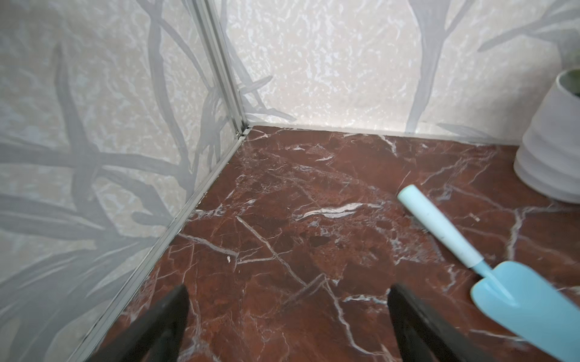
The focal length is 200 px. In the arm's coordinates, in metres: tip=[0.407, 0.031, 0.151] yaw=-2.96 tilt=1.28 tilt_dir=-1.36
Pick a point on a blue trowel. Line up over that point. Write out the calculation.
Blue trowel: pixel (514, 296)
Going straight down, the gripper lands at: (305, 354)
Offset right in the picture: about 0.209 m
Offset up in the picture: about 0.035 m
Picture right, in the arm's axes = (cos(yaw), sin(yaw)) = (cos(-2.96), sin(-2.96)) = (-0.984, -0.181)
Picture up, in the arm's axes = (-sin(yaw), cos(yaw)) = (0.181, -0.984)
Move = offset right * picture right + offset up * picture up = 0.209 * (-0.984, -0.181) + 0.035 * (0.181, -0.984) = (-0.199, -0.072) m
Goal = tip + move = (0.407, 0.031) + (-0.199, -0.072) = (0.208, -0.041) m
Length of the move = sqrt((-0.199)^2 + (-0.072)^2) = 0.212 m
Lined up to begin with (within 0.02 m)? 0.212 >= 0.02, so no
